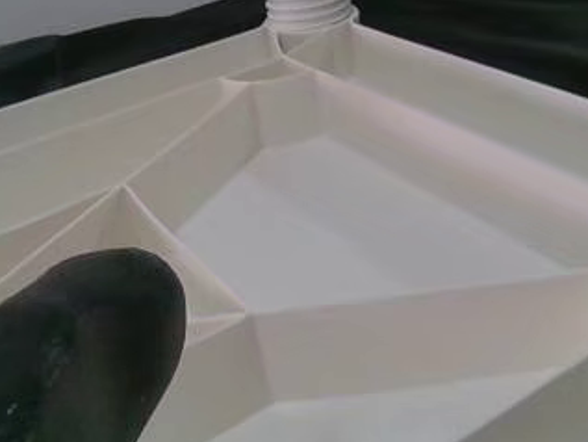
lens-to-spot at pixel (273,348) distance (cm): 21.3
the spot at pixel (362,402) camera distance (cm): 21.0
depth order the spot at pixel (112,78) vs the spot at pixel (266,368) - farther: spot at pixel (112,78)
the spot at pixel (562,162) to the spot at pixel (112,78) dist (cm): 21.5
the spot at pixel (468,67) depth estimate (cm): 31.8
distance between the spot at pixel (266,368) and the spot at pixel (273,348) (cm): 0.6
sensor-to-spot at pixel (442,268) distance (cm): 25.3
